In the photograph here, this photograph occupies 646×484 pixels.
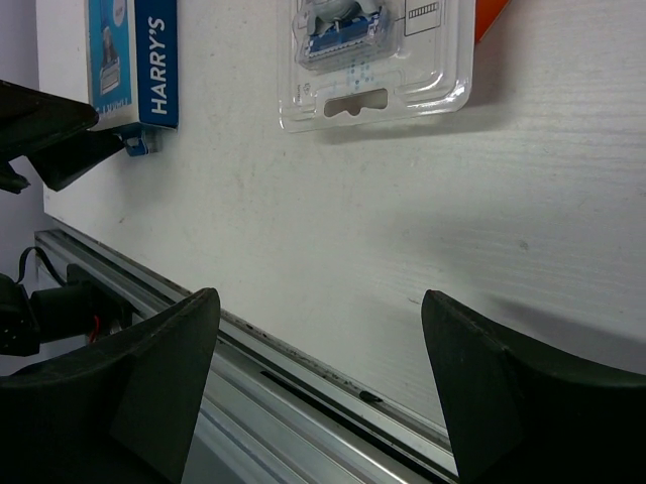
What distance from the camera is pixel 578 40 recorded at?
13.9 cm

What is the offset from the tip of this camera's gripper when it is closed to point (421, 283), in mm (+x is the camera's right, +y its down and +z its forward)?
(51, 2, 41)

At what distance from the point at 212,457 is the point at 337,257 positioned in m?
0.236

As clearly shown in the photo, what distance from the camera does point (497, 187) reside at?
0.533 ft

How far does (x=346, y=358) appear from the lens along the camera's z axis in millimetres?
227

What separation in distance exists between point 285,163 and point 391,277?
0.100 meters

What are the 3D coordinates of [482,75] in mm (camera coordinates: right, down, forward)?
(67, -68, 163)

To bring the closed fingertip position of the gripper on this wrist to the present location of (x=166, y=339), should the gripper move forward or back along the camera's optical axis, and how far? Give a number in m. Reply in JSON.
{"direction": "back", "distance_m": 0.051}

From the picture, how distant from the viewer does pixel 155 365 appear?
9.3 cm

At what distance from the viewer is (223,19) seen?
27.9 cm

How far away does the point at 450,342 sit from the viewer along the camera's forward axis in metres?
0.113

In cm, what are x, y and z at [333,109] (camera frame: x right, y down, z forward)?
(0.6, -6.1, 18.6)

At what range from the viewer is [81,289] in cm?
47.9

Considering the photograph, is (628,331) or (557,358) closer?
(557,358)

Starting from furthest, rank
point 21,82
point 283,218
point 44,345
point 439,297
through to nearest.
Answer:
point 21,82, point 44,345, point 283,218, point 439,297

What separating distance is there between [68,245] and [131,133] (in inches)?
13.33

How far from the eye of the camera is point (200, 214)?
320 mm

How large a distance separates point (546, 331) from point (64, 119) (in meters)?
0.330

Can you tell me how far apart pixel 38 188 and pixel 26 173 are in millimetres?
28

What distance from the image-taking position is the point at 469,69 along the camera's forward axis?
0.462ft

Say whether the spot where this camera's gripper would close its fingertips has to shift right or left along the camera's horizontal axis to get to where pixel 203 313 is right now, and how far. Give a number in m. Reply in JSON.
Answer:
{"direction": "left", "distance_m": 0.035}

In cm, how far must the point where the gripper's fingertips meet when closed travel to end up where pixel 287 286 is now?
10.9

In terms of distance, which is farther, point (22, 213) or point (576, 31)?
point (22, 213)

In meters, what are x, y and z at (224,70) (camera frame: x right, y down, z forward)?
(-0.069, -0.122, 0.283)

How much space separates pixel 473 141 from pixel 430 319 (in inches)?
3.20

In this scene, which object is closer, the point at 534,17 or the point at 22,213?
the point at 534,17

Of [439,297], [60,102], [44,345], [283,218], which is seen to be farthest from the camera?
[44,345]
